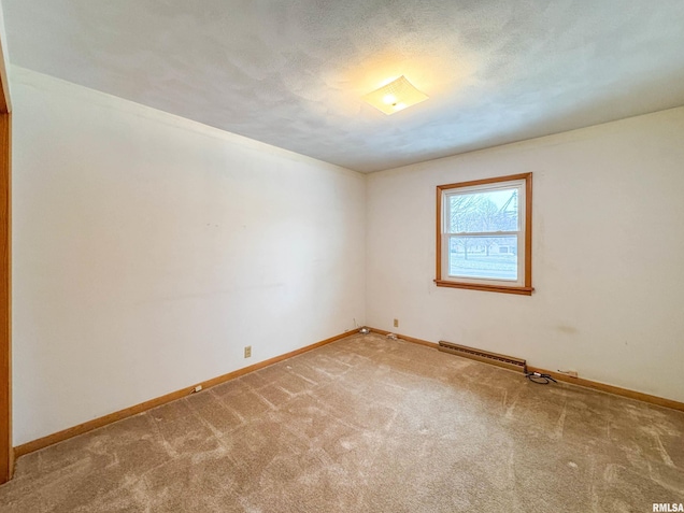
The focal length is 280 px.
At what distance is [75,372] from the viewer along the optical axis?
2023 mm

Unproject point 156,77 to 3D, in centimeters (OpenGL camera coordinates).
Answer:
(-125, 120, -190)

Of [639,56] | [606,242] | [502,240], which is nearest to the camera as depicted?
[639,56]

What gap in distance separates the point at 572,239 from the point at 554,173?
2.27ft

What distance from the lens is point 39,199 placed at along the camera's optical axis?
1.89 meters

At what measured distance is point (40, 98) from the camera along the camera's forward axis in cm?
188

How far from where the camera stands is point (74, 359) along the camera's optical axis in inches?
79.5

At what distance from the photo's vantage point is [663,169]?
2.39 m

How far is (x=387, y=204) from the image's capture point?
4.25 metres

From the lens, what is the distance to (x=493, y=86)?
200 centimetres

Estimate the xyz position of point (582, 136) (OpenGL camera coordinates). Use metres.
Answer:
(2.33, 1.17, -2.73)

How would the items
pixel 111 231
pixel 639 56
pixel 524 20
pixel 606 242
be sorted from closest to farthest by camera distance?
pixel 524 20, pixel 639 56, pixel 111 231, pixel 606 242

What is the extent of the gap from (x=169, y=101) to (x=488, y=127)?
2.81 m

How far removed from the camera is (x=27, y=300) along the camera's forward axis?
1850 mm

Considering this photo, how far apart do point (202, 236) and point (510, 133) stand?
10.6 ft

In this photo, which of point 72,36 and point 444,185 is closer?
point 72,36

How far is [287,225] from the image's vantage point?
3426mm

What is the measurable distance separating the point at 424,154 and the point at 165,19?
285 cm

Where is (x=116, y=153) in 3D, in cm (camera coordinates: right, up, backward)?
(-174, 80, -218)

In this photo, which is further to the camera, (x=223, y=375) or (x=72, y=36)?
(x=223, y=375)

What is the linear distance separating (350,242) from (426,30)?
3001 millimetres

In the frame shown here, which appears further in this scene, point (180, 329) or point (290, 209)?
point (290, 209)

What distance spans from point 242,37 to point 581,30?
1785mm
